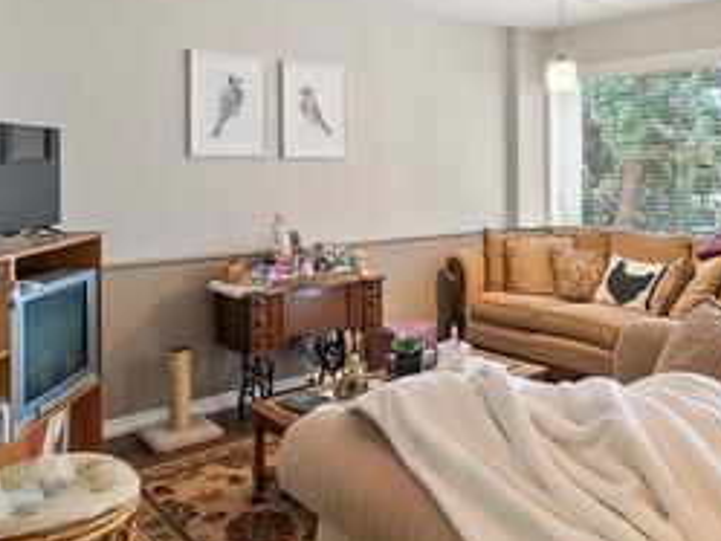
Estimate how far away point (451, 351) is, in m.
3.19
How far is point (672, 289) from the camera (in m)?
4.27
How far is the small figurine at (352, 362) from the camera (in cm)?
297.4
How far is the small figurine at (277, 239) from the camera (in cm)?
432.4
